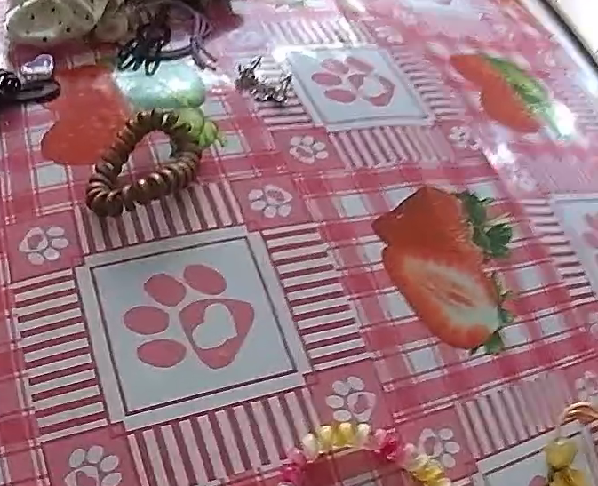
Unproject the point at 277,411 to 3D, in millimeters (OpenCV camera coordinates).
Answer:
(-7, 61, 192)

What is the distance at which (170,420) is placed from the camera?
18.0 centimetres

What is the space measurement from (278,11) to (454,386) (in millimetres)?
251

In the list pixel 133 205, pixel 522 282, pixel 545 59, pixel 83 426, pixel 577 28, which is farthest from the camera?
pixel 577 28

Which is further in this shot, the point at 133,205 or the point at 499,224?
the point at 499,224

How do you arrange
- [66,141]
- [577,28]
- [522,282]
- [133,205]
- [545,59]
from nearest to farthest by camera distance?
[133,205] → [66,141] → [522,282] → [545,59] → [577,28]

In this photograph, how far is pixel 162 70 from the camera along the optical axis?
0.912 feet

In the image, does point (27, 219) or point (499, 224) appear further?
point (499, 224)

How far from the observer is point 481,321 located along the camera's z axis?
0.784 ft

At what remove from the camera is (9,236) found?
0.204 metres

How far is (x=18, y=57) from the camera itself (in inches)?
10.41

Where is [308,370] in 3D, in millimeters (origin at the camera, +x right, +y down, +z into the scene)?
(4, 48, 204)

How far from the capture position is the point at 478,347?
9.08 inches

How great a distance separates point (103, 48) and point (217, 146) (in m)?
0.097

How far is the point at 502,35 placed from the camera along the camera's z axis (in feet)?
1.332

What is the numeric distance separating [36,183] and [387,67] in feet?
0.698

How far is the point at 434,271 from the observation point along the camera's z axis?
247mm

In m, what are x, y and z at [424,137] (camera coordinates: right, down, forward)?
(0.069, -0.061, 0.298)

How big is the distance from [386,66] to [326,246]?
150 millimetres

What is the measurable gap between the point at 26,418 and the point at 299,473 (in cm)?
10.0

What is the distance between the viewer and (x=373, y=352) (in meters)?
0.216

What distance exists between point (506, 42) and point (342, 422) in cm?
34.7

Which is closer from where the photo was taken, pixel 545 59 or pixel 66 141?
pixel 66 141
